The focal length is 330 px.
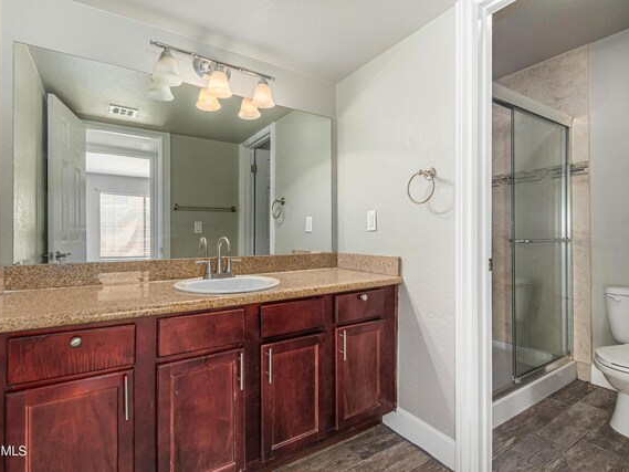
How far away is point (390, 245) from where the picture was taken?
189cm

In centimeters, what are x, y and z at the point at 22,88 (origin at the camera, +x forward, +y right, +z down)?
(138, -125, -63)

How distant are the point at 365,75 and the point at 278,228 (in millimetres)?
1085

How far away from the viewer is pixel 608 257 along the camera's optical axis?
2.33m

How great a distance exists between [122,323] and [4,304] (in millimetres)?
430

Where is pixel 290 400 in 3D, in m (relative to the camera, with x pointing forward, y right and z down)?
(1.45, -0.11, 0.72)

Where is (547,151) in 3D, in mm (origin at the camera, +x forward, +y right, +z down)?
(2479, 1690, -610)

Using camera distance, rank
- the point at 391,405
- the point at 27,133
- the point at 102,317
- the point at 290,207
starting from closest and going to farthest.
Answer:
the point at 102,317
the point at 27,133
the point at 391,405
the point at 290,207

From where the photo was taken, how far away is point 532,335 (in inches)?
95.2

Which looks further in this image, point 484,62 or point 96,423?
point 484,62

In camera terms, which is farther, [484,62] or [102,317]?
[484,62]

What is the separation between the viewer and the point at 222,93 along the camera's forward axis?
1.74 meters

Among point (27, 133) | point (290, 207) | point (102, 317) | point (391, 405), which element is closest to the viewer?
point (102, 317)

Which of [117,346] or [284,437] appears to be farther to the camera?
[284,437]

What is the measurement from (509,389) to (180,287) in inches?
78.4

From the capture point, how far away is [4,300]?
1.18 meters

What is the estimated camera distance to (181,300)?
1203 mm

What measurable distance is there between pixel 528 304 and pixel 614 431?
0.83 m

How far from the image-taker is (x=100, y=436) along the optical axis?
1.05 metres

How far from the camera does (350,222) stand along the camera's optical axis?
217cm

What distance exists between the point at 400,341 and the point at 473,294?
1.74ft

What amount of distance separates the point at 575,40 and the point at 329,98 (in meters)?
1.67

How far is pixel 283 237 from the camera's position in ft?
6.89
